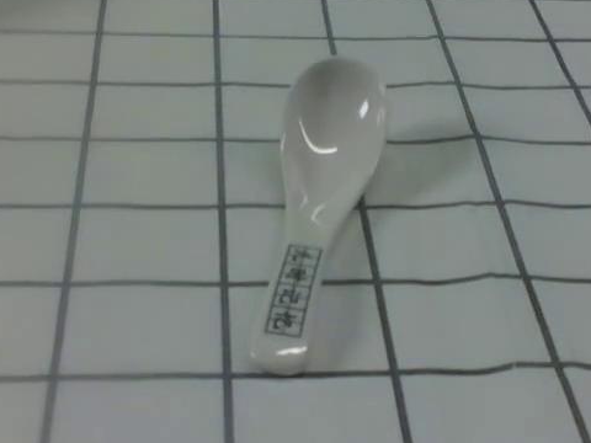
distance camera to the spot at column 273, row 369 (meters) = 0.32
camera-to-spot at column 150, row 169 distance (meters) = 0.40
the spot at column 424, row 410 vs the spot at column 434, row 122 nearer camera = spot at column 424, row 410
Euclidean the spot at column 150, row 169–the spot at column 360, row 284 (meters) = 0.09
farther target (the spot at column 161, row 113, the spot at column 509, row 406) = spot at column 161, row 113
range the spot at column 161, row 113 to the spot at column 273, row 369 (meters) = 0.14
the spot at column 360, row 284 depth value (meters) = 0.35
